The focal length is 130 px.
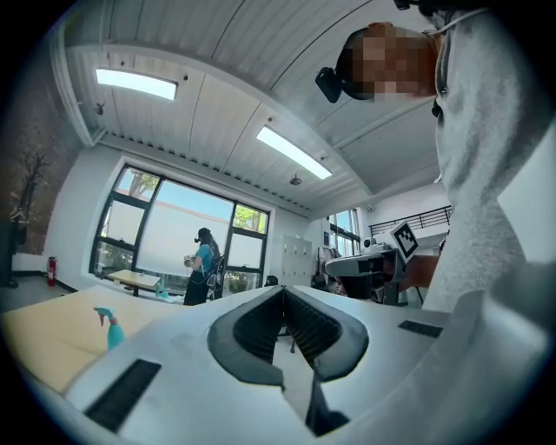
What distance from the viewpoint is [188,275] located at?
2174 millimetres

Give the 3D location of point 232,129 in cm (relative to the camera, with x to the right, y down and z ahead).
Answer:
(-69.1, -132.6, 157.2)

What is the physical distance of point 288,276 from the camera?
8.534ft

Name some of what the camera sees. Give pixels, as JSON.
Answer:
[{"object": "spray bottle", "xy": [112, 330]}]

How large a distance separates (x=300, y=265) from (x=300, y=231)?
3.628 feet

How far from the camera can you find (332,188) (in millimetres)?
2772

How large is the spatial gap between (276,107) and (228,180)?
6.098ft

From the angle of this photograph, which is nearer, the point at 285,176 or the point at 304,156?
the point at 304,156

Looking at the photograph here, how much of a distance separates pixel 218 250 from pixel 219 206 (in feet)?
4.667

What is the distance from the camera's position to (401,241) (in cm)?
17.7

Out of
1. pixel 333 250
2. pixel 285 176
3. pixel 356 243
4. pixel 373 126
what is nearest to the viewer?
pixel 373 126

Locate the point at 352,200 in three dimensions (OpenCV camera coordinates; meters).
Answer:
(1.643, -0.510, 2.804)

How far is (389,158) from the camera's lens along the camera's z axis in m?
1.717

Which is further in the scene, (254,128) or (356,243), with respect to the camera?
(356,243)

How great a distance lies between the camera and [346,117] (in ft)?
4.200

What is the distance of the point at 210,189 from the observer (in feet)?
8.631

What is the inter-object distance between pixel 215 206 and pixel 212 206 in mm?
59

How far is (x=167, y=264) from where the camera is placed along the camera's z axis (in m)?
1.978
